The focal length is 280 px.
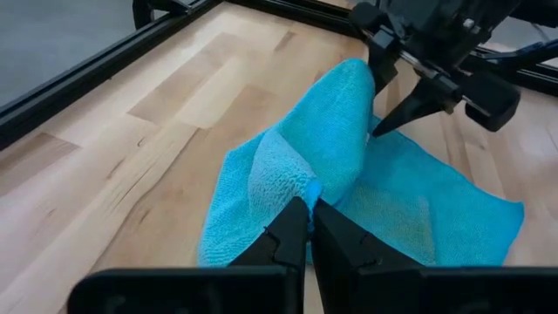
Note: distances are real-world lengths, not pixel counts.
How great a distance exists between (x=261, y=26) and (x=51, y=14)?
2490mm

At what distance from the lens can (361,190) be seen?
26.8cm

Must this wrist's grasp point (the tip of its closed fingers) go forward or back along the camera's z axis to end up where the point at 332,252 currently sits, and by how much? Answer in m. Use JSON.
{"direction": "back", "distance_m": 0.038}

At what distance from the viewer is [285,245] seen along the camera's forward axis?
0.067 meters

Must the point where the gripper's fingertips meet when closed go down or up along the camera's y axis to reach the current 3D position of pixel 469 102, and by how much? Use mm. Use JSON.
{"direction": "up", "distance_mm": 67}

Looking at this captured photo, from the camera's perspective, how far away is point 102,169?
0.240 meters

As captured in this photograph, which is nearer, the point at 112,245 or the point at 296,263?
the point at 296,263

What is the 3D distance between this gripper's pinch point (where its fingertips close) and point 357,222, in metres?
0.151

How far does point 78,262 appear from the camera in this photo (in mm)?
189

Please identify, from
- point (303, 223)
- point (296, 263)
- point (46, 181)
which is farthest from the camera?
point (46, 181)

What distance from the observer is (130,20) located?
2.200 m

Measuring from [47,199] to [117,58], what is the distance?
0.187 m

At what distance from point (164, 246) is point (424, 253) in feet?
0.677

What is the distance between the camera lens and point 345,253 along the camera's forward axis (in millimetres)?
64

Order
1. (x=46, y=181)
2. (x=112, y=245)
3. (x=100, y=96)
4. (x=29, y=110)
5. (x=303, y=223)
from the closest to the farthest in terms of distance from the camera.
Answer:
(x=303, y=223) < (x=112, y=245) < (x=46, y=181) < (x=29, y=110) < (x=100, y=96)

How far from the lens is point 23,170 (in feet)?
0.746

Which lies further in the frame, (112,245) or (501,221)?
(501,221)

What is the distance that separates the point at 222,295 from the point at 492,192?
1.128 ft

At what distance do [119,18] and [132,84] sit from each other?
7.895 feet

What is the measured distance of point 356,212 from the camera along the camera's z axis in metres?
0.251

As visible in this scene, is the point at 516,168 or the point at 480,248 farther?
the point at 516,168

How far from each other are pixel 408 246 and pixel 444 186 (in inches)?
3.55

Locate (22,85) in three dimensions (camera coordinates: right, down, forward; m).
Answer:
(-1.449, -0.412, 1.562)

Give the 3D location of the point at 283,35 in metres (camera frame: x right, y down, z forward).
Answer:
(0.004, -0.203, 0.459)

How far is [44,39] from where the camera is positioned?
6.135ft

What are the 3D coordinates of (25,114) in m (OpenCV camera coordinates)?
(-0.227, -0.040, 0.248)

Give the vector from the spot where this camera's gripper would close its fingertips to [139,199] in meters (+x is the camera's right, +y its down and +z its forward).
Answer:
(-0.124, 0.013, 0.117)
